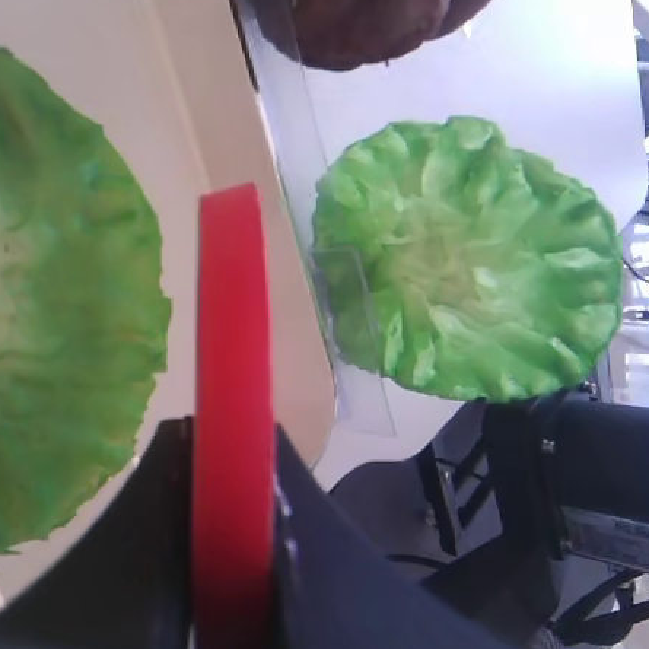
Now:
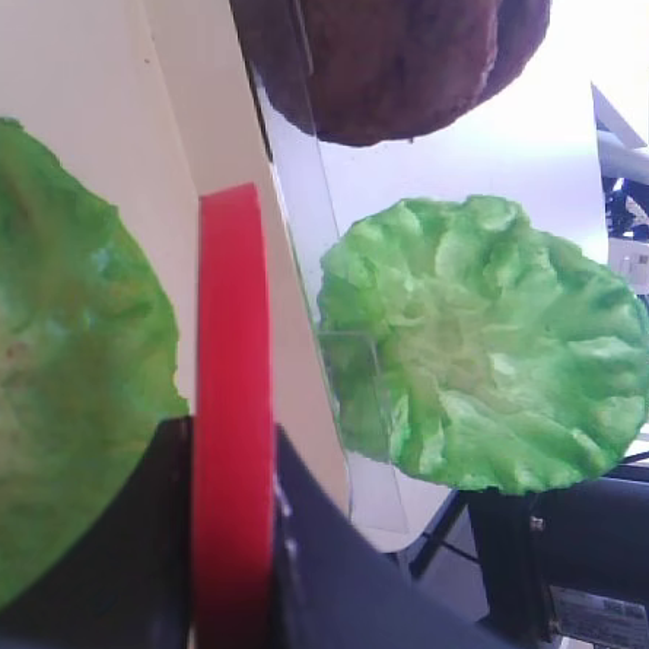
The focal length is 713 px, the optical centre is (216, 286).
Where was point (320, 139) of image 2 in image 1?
[305, 66]
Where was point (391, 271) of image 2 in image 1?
[382, 193]
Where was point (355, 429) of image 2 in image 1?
[348, 343]
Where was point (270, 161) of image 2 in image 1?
[255, 90]
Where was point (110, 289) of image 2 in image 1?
[97, 198]
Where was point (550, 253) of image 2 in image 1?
[525, 169]
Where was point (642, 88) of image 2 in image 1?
out of view
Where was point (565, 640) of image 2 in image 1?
[577, 560]
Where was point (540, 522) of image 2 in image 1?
[551, 445]
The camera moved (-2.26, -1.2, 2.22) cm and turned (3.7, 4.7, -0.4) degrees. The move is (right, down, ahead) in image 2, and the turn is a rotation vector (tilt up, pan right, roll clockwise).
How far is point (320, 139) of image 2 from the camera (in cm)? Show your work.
Same point in image 1: (305, 66)
Lens distortion: small
With the camera's turn undone = (305, 66) rotated by (-3.7, -4.7, 0.4) degrees = (246, 117)
Parallax in x = 246 − 320 = -74 px
Pixels from centre = 246 − 216 = 30 px
Depth = (focal length × move right − pixels from centre × move ahead) ÷ parallax = (713 × (-2.26) − 30 × 2.22) ÷ (-74) = (-1611.38 − 66.6) ÷ (-74) = -1677.98 ÷ (-74) = 22.7 cm
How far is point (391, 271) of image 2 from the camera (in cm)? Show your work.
Same point in image 1: (382, 193)
Lens distortion: small
With the camera's turn undone = (382, 193) rotated by (-3.7, -4.7, 0.4) degrees = (321, 242)
Parallax in x = 321 − 391 = -70 px
Pixels from centre = 321 − 216 = 105 px
Depth = (focal length × move right − pixels from centre × move ahead) ÷ parallax = (713 × (-2.26) − 105 × 2.22) ÷ (-70) = (-1611.38 − 233.1) ÷ (-70) = -1844.48 ÷ (-70) = 26.3 cm
